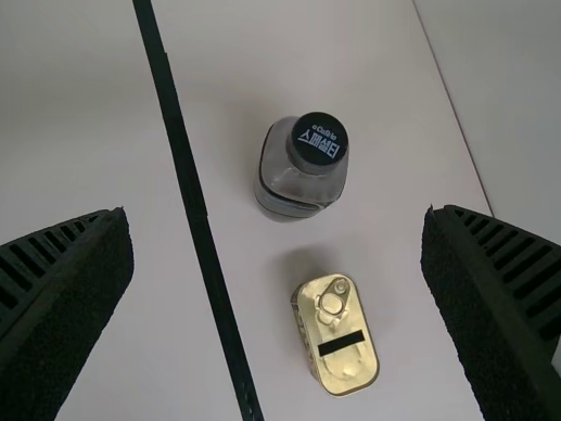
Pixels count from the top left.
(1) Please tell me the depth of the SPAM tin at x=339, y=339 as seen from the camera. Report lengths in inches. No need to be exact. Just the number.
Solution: 15
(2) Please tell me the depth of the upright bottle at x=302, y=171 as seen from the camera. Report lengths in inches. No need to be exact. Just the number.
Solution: 11
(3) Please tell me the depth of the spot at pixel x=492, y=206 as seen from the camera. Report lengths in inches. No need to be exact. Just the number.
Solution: 18
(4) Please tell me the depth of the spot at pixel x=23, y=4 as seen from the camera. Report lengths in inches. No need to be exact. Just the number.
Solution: 17
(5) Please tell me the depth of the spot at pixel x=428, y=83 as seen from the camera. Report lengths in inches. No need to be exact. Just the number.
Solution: 19
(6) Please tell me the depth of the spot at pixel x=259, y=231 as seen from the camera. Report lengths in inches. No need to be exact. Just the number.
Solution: 17
